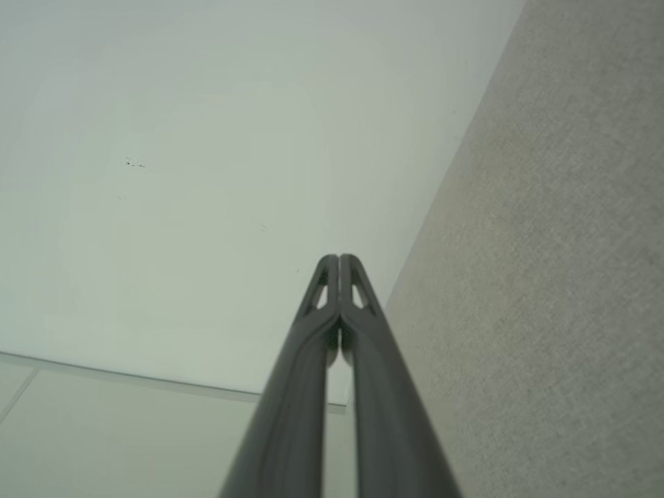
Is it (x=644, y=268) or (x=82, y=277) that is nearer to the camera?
(x=644, y=268)

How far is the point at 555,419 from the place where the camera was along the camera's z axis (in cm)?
17.6

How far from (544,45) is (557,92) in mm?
53

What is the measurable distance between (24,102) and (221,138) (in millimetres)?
320

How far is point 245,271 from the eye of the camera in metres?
0.776

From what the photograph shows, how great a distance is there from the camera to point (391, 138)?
58.2 centimetres

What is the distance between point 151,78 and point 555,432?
65.4cm

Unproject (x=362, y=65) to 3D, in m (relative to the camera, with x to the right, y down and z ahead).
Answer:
(0.046, -0.284, 0.515)

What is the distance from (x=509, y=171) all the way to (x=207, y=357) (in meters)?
0.909

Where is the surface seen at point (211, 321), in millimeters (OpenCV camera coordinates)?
(-308, 185, 870)

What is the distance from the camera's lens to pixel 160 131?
591 mm

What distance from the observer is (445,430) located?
11.01 inches

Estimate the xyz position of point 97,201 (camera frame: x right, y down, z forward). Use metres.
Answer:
(-0.456, -0.092, 0.650)

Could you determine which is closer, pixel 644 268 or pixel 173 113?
pixel 644 268

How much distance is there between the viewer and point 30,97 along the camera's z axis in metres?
0.532

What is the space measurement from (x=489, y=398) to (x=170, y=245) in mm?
697

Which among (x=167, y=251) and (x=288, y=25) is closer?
(x=288, y=25)

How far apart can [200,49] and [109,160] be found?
27.1 centimetres

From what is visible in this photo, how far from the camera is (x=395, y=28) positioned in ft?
1.580

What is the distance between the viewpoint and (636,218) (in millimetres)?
149

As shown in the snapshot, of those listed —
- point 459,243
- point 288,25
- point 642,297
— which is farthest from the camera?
point 288,25

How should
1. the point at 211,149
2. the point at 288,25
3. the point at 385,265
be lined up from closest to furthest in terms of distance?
the point at 288,25, the point at 211,149, the point at 385,265

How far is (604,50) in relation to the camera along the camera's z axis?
0.596 feet
